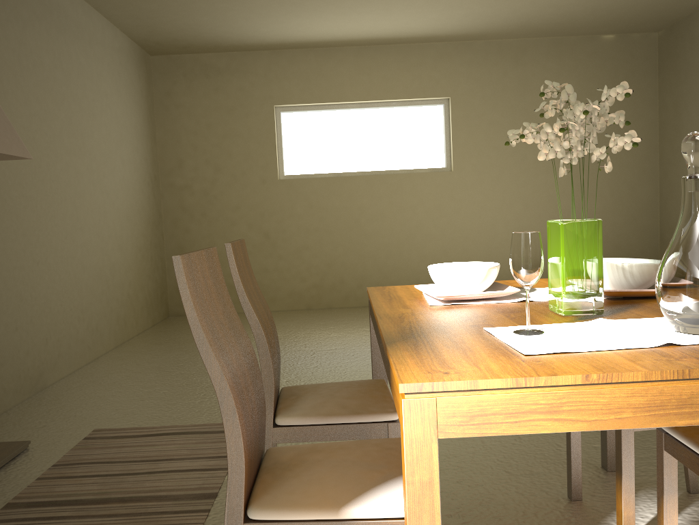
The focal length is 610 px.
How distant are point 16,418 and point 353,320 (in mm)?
3406

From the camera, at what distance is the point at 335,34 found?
641cm

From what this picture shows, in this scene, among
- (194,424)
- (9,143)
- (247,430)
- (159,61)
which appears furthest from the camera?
(159,61)

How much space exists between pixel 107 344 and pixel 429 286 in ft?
13.1

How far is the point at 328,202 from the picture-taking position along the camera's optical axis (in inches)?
277

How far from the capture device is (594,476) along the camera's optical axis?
241 centimetres

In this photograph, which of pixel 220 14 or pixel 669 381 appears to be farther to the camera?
pixel 220 14

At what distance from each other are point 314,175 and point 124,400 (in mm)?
3944

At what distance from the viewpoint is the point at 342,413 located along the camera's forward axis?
73.8 inches

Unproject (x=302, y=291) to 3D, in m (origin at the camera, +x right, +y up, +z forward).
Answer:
(-0.56, -0.34, 7.11)

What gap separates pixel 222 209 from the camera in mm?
7021

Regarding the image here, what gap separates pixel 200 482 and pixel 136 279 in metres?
3.92

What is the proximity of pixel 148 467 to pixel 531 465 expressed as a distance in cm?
167

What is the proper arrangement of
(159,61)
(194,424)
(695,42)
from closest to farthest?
(194,424) < (695,42) < (159,61)

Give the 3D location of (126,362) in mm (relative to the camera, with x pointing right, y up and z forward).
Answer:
(-1778, -798, 4829)

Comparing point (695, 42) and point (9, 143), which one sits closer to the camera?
point (9, 143)

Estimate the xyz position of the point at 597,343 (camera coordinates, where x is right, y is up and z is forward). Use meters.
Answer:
(0.51, -0.17, 1.25)

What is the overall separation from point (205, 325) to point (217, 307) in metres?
0.15

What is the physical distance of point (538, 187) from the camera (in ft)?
23.1

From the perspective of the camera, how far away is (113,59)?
573 centimetres

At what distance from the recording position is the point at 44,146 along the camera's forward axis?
14.1 feet

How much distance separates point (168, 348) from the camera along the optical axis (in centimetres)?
531
